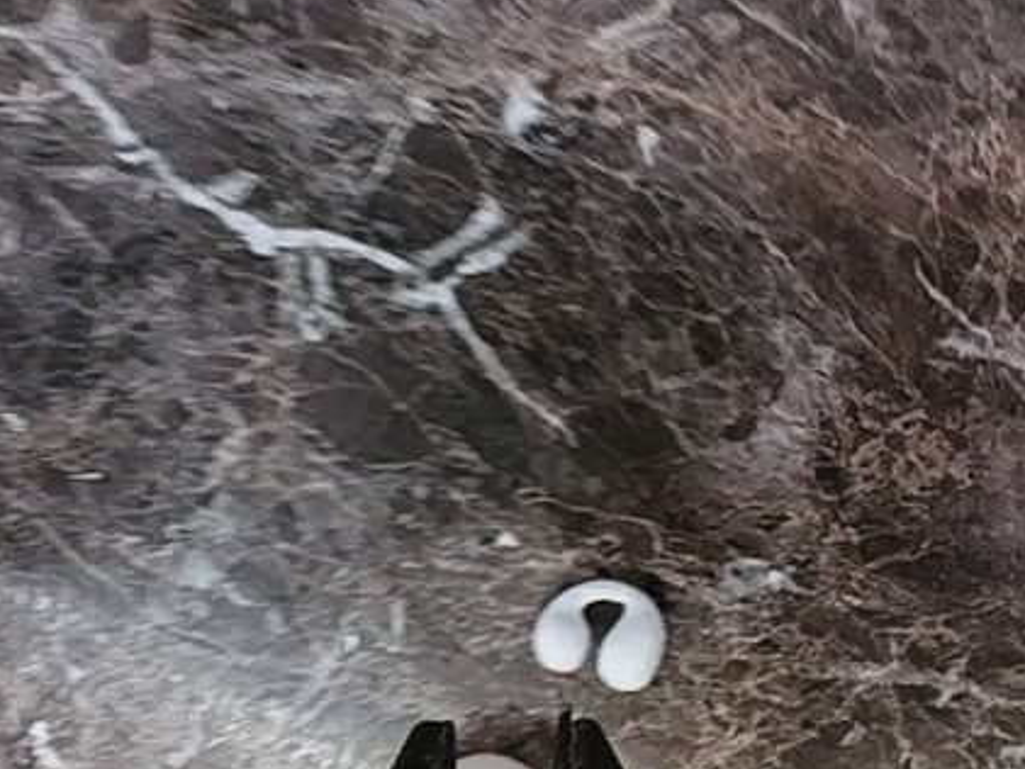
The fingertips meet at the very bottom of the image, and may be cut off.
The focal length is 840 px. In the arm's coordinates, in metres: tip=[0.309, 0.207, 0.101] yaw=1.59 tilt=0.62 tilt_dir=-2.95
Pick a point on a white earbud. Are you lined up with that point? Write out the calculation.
White earbud: at (629, 658)
Spot straight below the gripper: (553, 630)
Gap right in the image ≈ 0.016 m
Gap up in the image ≈ -0.005 m
Image right, in the arm's axes = (cos(yaw), sin(yaw)) = (cos(1.59), sin(1.59)) = (-0.019, 1.000)
Image up, in the arm's axes = (-sin(yaw), cos(yaw)) = (-1.000, -0.019)
Move = gap right × image right + gap up × image up = 0.016 × (-0.019, 1.000) + (-0.005) × (-1.000, -0.019) = (0.005, 0.016) m
Goal = tip + move = (0.309, 0.207) + (0.005, 0.016) = (0.314, 0.223) m
Distance to move = √(0.005² + 0.016²) = 0.017 m
Lined up (within 0.02 m)? 0.017 < 0.02, so yes
